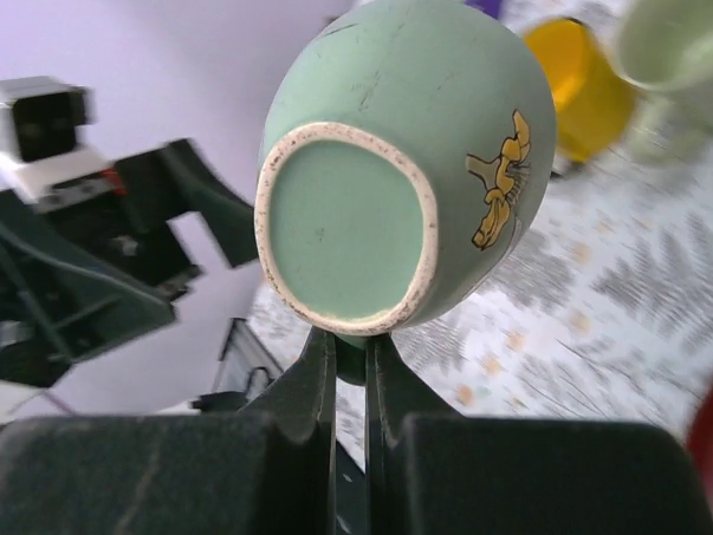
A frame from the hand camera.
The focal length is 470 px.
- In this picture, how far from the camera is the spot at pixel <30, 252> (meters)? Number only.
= 0.233
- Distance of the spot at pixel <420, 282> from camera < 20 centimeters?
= Yes.
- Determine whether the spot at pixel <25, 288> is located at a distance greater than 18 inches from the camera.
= No.
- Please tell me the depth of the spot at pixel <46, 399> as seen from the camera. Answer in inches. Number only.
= 31.0
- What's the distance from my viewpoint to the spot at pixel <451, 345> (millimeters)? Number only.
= 481
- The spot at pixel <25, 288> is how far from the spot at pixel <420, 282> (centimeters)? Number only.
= 23.6
